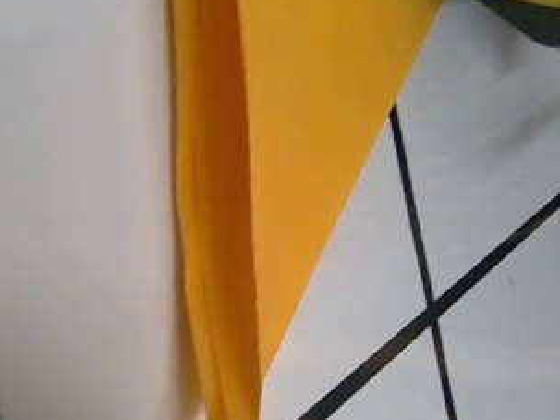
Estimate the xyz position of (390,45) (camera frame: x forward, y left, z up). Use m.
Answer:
(0.147, -0.020, 0.030)

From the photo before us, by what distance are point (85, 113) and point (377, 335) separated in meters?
0.074

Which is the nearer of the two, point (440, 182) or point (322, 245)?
point (322, 245)

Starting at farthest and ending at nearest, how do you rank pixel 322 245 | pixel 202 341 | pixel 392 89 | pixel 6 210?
1. pixel 392 89
2. pixel 322 245
3. pixel 202 341
4. pixel 6 210

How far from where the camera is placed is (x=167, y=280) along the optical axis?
9.8cm

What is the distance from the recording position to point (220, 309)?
103mm

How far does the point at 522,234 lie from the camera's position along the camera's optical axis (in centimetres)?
19.8

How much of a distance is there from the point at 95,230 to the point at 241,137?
0.029 meters

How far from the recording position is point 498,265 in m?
0.184

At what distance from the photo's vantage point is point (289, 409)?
0.383 ft

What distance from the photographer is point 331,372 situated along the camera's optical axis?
127 millimetres

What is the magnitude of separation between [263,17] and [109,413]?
0.063 metres

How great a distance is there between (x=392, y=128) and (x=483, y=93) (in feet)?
0.142

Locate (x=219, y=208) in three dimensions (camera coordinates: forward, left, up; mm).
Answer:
(105, 9, 0)

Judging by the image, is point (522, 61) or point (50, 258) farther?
point (522, 61)

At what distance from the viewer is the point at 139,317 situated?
94 millimetres

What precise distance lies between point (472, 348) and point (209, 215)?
91mm

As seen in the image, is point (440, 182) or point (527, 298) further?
point (527, 298)

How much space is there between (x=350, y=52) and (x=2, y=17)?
0.227 feet

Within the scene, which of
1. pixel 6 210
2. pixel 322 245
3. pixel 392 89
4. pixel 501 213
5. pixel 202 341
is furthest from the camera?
pixel 501 213

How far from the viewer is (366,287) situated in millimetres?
137

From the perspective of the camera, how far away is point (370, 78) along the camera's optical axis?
141 mm

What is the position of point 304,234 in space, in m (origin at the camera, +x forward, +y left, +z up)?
(0.122, -0.004, -0.004)
